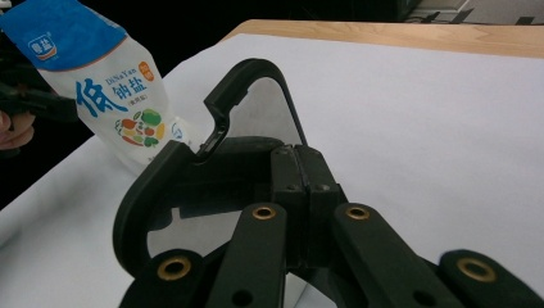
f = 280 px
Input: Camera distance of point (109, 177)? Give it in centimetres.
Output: 37.5
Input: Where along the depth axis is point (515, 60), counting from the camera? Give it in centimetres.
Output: 24.6
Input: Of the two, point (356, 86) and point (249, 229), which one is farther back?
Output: point (356, 86)
